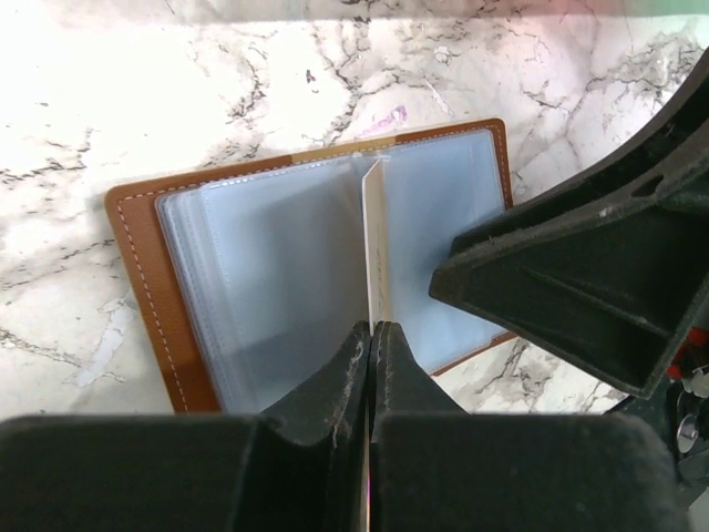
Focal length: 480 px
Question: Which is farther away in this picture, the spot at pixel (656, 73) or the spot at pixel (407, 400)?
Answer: spot at pixel (656, 73)

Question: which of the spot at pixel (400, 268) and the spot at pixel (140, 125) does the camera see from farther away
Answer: spot at pixel (400, 268)

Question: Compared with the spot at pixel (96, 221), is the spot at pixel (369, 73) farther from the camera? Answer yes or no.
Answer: yes

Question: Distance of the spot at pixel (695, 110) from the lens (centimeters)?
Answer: 14.9

